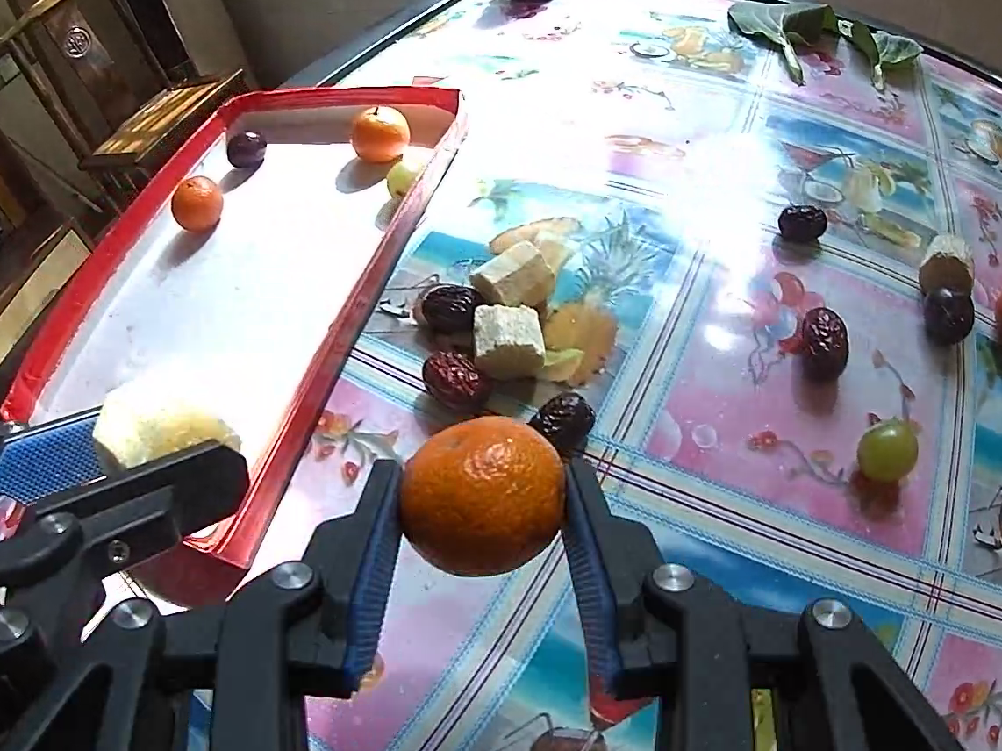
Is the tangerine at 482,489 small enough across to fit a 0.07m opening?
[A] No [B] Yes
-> [B]
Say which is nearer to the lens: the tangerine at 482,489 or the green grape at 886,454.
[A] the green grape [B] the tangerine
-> [B]
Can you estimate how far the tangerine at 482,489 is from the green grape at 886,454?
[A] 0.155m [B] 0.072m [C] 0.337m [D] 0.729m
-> [A]
